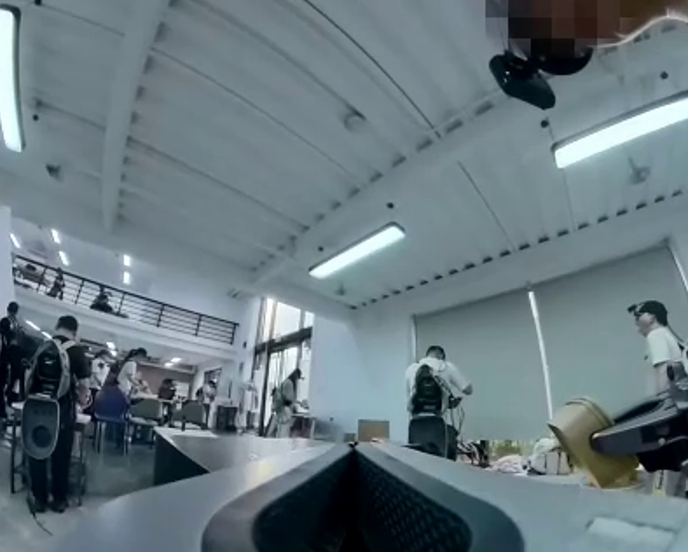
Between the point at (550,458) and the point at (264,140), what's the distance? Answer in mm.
3941 mm.
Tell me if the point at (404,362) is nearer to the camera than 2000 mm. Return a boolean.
False
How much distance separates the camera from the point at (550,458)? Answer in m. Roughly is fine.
1.87 m.
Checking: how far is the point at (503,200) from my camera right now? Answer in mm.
2232 mm.
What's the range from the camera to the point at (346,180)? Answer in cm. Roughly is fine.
222 cm.
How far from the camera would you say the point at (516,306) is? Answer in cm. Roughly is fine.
295 cm.
